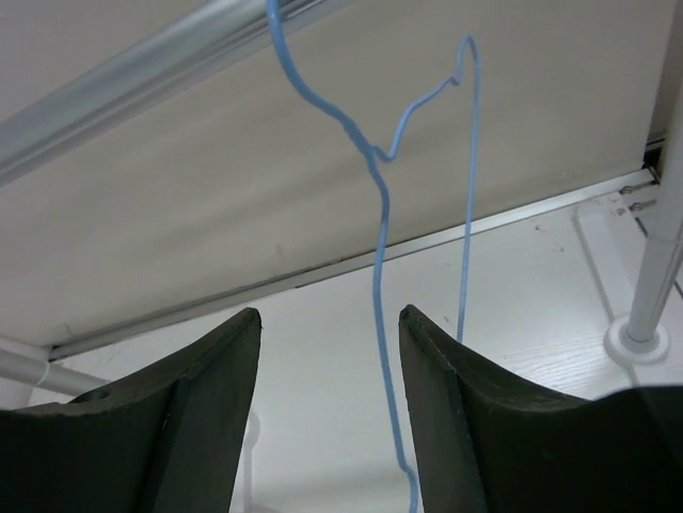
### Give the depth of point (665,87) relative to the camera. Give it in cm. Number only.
47.8

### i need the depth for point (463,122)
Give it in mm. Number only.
496

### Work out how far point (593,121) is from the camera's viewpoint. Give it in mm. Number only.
508

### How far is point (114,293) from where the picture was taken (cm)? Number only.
73.3

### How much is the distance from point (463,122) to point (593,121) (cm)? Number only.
16.3

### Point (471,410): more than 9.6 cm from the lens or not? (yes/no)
no

